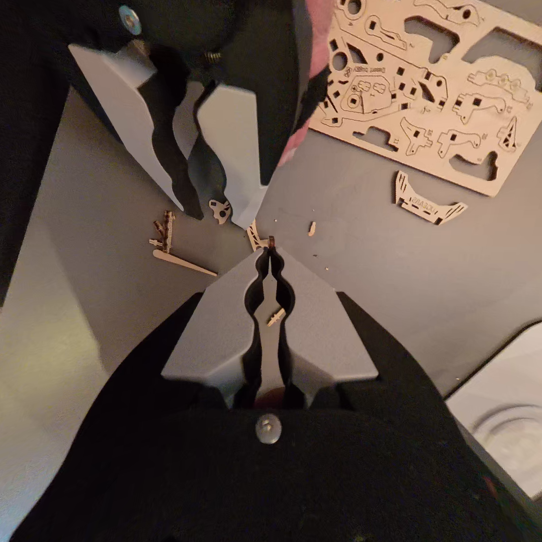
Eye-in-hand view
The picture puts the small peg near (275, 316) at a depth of 195 mm.
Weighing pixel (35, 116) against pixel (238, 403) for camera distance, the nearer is pixel (35, 116).
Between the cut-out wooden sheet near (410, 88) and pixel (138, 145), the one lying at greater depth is the cut-out wooden sheet near (410, 88).
